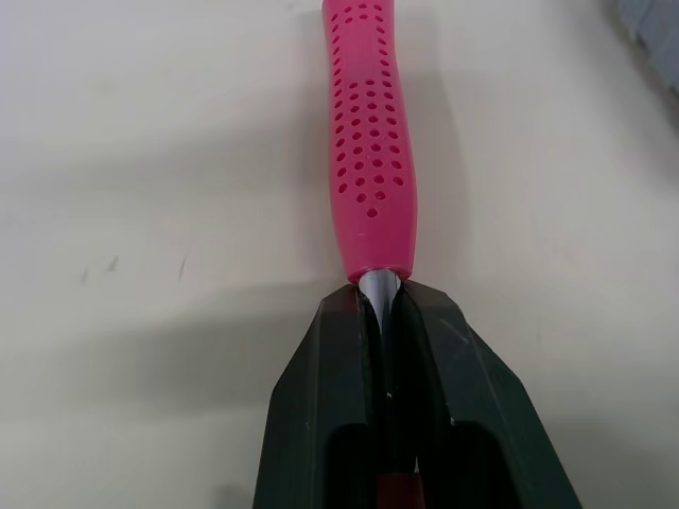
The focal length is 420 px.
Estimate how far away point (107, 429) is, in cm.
9.0
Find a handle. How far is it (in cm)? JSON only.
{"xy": [373, 196], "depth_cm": 9.5}
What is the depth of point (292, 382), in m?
0.065
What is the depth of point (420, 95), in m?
0.132
